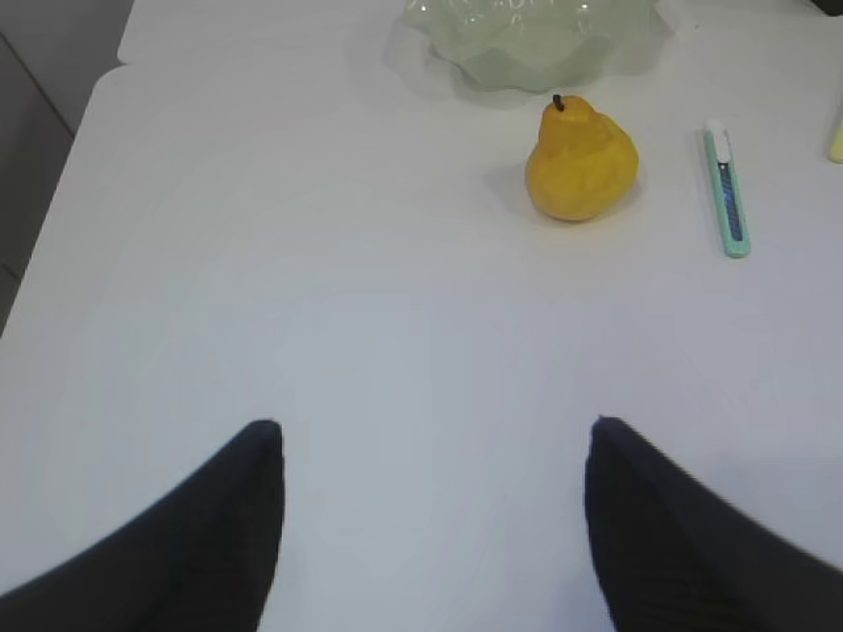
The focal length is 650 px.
Q1. Please estimate the fingertips' distance from the pear at <580, 163>. (in mm)
A1. 331 millimetres

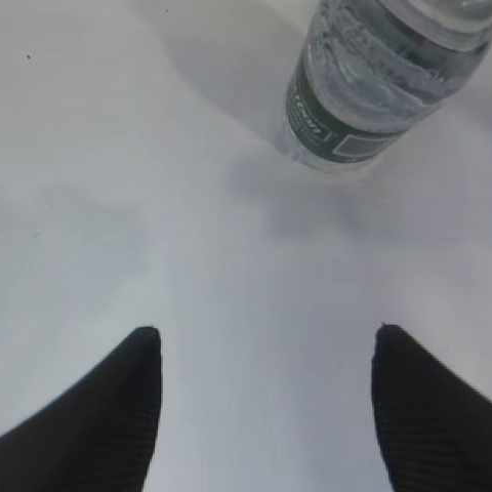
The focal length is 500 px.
Q2. Please estimate the fingertips' distance from the bottle at <381, 83>. (in mm)
A2. 96 millimetres

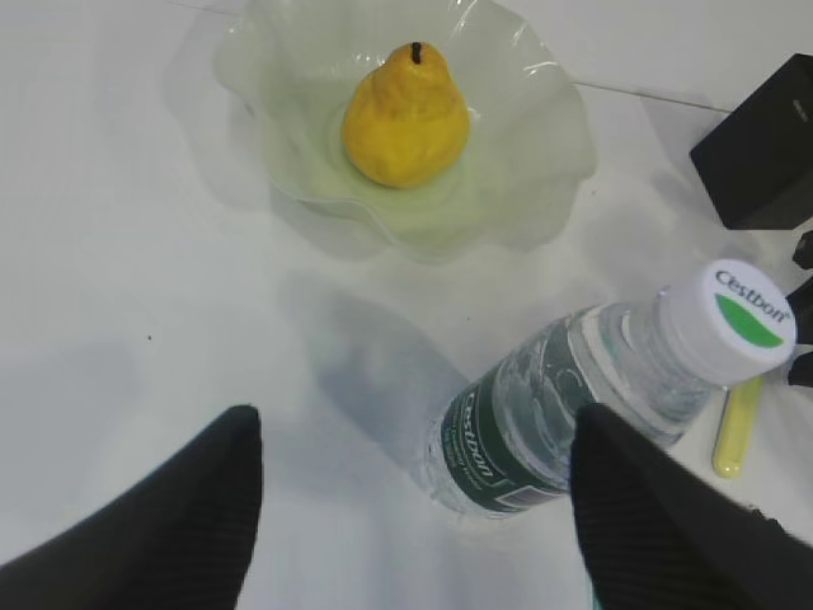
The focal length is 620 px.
Q3. Please estimate the fingertips' distance from the plate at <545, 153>. (in mm)
A3. 311 millimetres

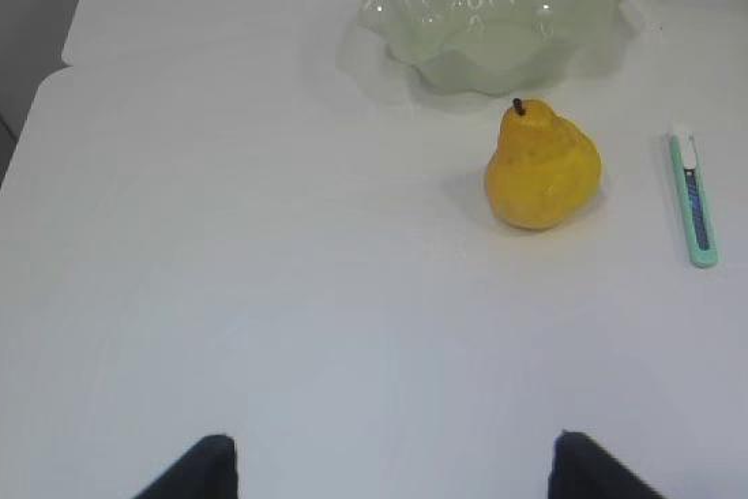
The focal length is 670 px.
Q4. Please estimate the fingertips' distance from the yellow pear. (in mm)
A4. 330 millimetres

